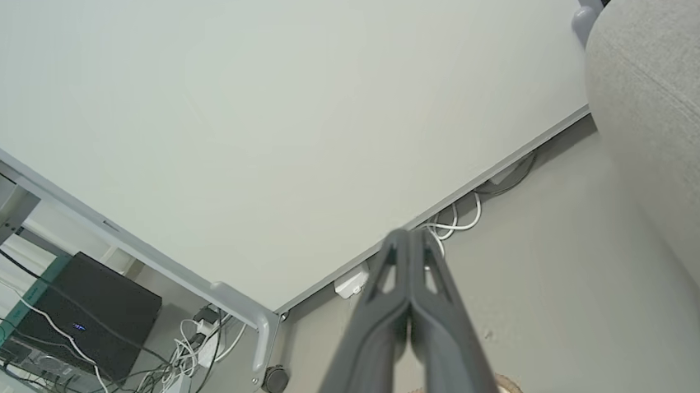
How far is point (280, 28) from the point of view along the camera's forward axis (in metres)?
0.660

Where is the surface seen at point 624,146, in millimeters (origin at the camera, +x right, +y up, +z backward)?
(248, 47, -334)

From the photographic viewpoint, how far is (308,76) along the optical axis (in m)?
0.698

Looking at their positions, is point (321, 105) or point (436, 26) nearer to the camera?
point (436, 26)

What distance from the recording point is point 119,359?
5.792 feet

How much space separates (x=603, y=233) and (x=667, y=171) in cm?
37.6

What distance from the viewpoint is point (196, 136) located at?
0.778 metres

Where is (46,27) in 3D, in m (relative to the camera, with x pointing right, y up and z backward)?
(-0.463, 0.259, -0.686)

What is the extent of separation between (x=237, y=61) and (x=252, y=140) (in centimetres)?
14.1

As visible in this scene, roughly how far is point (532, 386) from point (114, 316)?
1.928 meters

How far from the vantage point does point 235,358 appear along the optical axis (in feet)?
3.997

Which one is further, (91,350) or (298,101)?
(91,350)

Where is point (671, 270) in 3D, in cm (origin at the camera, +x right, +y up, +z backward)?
(42.3, -9.7, -46.4)

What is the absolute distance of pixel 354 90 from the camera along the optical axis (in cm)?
70.6

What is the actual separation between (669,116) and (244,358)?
3.877 feet

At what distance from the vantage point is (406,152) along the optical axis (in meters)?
0.766

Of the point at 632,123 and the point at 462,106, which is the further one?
the point at 462,106

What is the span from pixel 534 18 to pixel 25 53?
31.94 inches

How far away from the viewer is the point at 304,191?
83.1cm

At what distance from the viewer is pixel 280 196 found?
2.760ft

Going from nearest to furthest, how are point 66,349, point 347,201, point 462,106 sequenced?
point 462,106, point 347,201, point 66,349

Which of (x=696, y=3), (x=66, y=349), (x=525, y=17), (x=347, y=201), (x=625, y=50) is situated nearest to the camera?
(x=696, y=3)

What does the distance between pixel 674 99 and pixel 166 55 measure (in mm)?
699
